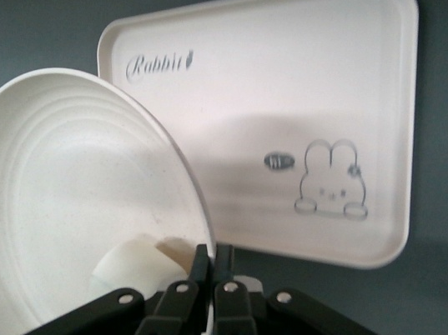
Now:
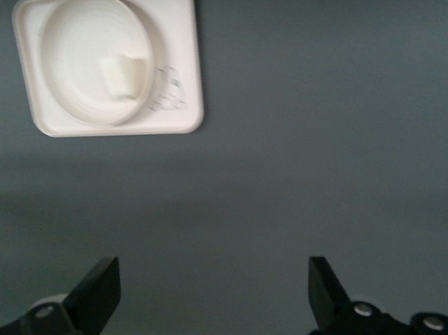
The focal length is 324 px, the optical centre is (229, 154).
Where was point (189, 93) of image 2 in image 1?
[391, 191]
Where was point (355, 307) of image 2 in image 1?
on the gripper
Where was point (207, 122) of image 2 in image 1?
[422, 249]
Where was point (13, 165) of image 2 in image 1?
hidden
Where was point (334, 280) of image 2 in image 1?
on the gripper
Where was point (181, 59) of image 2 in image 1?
[381, 125]
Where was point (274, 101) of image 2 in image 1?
out of view
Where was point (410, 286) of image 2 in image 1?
out of view
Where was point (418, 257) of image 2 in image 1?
out of view
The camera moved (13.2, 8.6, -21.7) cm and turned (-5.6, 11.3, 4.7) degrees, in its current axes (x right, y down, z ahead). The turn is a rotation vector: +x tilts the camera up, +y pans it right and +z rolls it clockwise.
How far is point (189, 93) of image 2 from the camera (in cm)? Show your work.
In image 1: (391, 191)
Lens distortion: small
Without the rotation = (391, 191) rotated by (5.6, -11.3, -4.7) degrees = (318, 148)
Disparity in x = 318 - 189 = 129 px
Pixels from centre = 318 - 229 = 89 px
Depth = (focal length * move right - pixels from centre * move ahead) / disparity = (324 * 13.2 - 89 * (-21.7)) / 129 = (4276.8 - (-1931.3)) / 129 = 6208.1 / 129 = 48.1 cm
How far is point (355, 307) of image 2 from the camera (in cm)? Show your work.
In image 1: it moves with the camera, so can't triangulate
Depth ~ 10.7 cm
